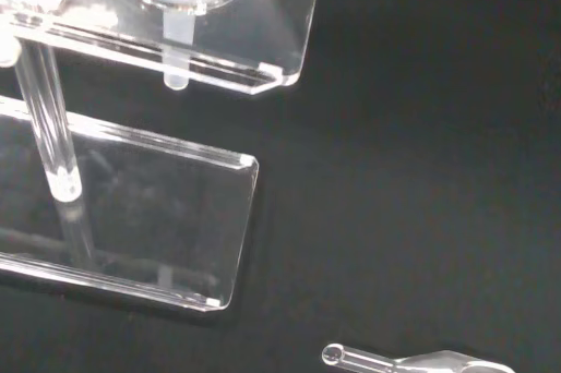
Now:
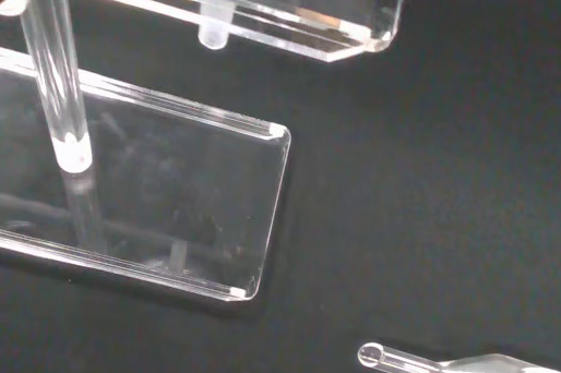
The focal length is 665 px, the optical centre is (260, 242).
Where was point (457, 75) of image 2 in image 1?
[408, 107]
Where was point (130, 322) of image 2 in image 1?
[117, 331]
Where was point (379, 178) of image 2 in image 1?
[339, 199]
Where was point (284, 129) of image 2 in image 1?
[252, 159]
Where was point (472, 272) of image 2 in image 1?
[424, 279]
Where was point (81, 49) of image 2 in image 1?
[71, 95]
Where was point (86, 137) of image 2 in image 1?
[76, 170]
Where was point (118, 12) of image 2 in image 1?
[104, 62]
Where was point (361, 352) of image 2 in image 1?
[325, 352]
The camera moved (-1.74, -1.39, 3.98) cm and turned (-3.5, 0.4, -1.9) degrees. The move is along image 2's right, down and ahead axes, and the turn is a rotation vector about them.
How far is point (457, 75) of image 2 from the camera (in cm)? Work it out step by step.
Match in image 1: (408, 107)
Lens distortion: small
Corrected for the turn = (408, 107) rotated by (3.5, -0.4, 1.9) degrees = (410, 69)
Parallax in x = 410 - 457 = -47 px
Pixels from centre = 410 - 260 = 150 px
Depth = (focal length × move right - pixels from centre × move ahead) / parallax = (665 × (-1.74) - 150 × 3.98) / (-47) = (-1157.1 - 597) / (-47) = -1754.1 / (-47) = 37.3 cm
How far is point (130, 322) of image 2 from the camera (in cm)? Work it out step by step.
Match in image 1: (117, 331)
Lens distortion: small
Corrected for the turn = (117, 331) rotated by (3.5, -0.4, 1.9) degrees = (111, 285)
Parallax in y = 285 - 322 = -37 px
Pixels from centre = 285 - 242 = 43 px
Depth = (focal length × move down - pixels from centre × move ahead) / parallax = (665 × (-1.39) - 43 × 3.98) / (-37) = (-924.35 - 171.14) / (-37) = -1095.49 / (-37) = 29.6 cm
